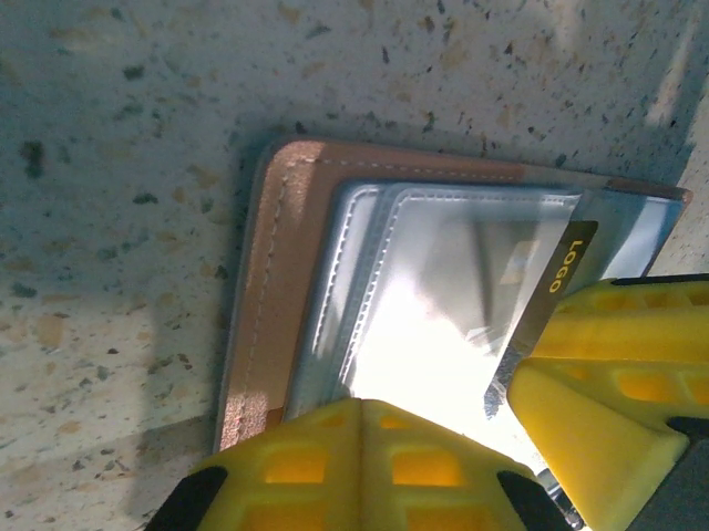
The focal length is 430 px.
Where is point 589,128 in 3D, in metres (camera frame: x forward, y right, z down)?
(0.104, 0.057, -0.033)

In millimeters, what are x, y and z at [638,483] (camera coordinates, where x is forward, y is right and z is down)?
(88, 58, 45)

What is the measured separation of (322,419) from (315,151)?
4.8cm

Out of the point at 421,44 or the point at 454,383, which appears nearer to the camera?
the point at 421,44

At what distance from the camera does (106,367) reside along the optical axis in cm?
6.8

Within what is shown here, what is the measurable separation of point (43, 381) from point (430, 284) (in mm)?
67

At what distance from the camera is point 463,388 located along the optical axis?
11.9 centimetres

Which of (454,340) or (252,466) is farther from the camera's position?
(454,340)

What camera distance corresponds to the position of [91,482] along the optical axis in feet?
0.255

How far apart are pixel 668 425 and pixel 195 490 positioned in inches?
3.43

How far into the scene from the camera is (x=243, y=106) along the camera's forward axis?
2.30 inches

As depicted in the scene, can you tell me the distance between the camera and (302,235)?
67 mm

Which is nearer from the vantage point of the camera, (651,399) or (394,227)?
(394,227)

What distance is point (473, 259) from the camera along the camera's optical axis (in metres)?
0.090

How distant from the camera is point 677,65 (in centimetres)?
11.1

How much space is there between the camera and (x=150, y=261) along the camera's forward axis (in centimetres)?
6.3

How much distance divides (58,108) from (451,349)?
0.088 metres

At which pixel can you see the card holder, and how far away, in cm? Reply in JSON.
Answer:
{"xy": [278, 288], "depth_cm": 7.0}
